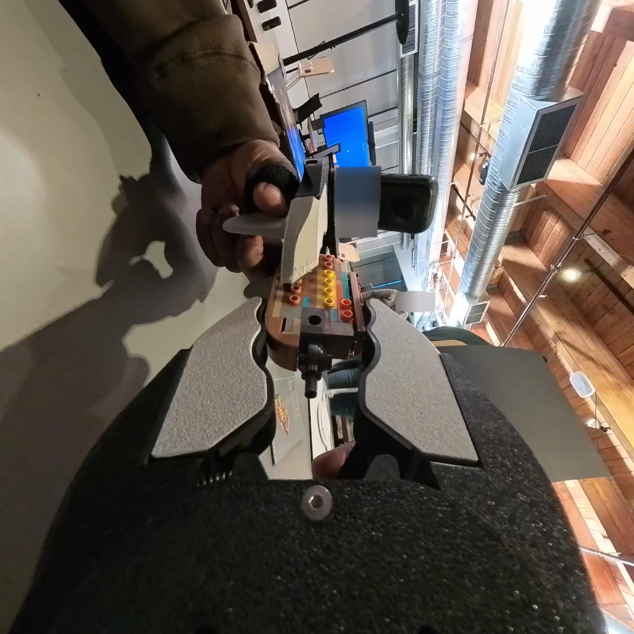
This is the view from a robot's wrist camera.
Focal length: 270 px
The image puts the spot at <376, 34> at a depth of 13.4 ft.
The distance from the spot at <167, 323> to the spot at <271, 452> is 0.7 ft.
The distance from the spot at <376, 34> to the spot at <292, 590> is 19.8 ft.
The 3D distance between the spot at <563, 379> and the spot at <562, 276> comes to 5.0 ft.
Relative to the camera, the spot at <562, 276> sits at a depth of 10.3 ft.
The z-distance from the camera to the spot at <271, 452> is 1.0 ft.
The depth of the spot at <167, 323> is 0.6 ft.
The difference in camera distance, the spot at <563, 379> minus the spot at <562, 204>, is 3.2 ft.
